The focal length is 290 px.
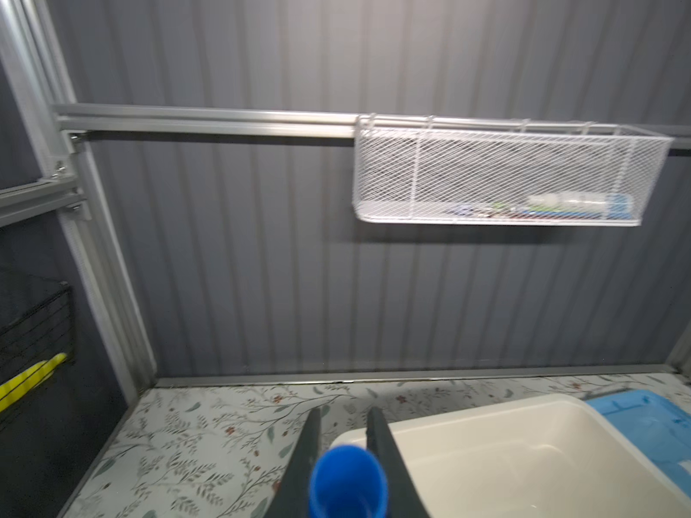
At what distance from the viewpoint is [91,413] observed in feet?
1.613

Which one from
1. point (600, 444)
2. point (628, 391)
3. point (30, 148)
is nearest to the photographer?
point (600, 444)

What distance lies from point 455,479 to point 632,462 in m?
0.183

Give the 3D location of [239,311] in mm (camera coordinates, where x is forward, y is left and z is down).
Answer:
(570, 209, 96)

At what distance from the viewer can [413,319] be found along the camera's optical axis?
23.62 inches

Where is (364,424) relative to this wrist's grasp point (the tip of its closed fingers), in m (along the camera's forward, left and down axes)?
(0.420, -0.035, 0.223)

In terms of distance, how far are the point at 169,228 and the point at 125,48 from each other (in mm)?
243

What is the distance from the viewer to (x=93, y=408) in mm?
497

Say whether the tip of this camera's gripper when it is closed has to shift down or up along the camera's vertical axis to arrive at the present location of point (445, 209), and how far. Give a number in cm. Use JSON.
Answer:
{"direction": "up", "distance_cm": 11.2}

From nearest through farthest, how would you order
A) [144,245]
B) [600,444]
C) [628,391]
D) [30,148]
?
[600,444]
[30,148]
[144,245]
[628,391]

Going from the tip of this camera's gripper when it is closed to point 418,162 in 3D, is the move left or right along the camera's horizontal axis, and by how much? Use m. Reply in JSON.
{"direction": "right", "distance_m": 0.090}

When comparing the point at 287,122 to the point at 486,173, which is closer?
the point at 486,173

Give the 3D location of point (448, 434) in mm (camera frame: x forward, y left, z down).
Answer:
(335, -119, 189)

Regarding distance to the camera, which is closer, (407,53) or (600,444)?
(600,444)

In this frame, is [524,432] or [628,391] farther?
[628,391]

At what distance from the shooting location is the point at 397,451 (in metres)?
0.072

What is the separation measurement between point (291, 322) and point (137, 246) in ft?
0.996

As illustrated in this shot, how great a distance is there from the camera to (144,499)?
1.332 feet

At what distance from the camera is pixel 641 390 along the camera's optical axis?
573 millimetres

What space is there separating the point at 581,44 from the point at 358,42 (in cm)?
32.1

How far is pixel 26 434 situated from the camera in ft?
1.260

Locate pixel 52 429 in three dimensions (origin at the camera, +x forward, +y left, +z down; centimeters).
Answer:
(42.1, 42.7, 23.2)

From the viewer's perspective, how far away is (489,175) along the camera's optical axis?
0.373 metres

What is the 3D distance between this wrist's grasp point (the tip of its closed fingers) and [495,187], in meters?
0.375

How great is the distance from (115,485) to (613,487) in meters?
0.641

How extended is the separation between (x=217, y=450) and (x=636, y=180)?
2.321 feet

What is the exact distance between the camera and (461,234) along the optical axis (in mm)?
530
